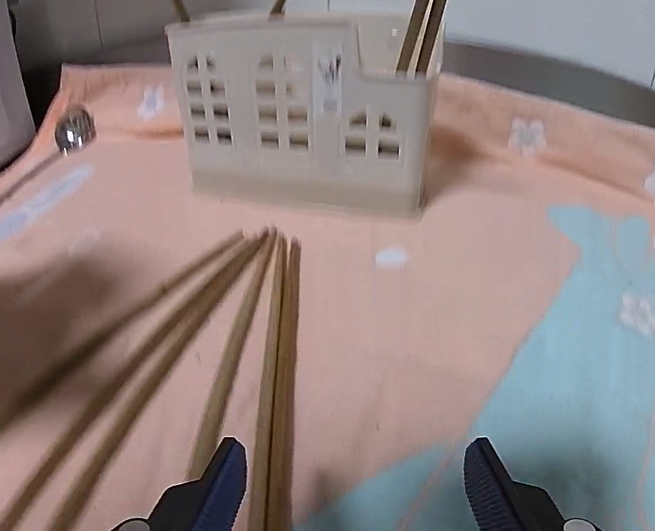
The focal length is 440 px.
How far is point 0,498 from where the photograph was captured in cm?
14.5

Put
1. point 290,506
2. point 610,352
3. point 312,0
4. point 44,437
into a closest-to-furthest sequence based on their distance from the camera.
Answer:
point 290,506
point 44,437
point 610,352
point 312,0

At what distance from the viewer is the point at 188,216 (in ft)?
1.073

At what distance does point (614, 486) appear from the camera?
14.6 cm

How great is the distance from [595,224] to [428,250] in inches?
6.47

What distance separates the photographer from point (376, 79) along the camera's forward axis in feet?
0.840

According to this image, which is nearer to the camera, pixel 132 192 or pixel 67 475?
pixel 67 475

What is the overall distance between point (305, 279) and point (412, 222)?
0.097 meters

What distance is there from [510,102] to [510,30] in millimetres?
76

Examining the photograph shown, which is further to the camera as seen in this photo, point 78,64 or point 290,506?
point 78,64

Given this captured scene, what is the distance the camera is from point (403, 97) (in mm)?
260

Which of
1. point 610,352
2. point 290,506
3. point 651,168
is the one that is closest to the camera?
point 290,506

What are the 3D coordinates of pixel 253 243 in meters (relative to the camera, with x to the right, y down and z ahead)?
(-0.050, -0.015, 0.291)

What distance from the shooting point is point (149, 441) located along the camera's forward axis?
0.577 ft

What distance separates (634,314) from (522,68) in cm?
24.3

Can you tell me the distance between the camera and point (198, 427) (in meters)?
0.182

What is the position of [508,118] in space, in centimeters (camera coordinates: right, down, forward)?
(16.7, -14.5, 37.5)

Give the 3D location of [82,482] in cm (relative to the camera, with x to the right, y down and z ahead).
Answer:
(-11.3, 9.2, 15.7)

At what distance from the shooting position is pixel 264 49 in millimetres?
260

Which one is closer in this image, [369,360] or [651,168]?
[369,360]

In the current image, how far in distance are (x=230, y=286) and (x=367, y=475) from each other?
0.461 ft

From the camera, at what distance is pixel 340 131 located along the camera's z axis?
0.284 metres

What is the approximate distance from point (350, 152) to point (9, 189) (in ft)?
1.373
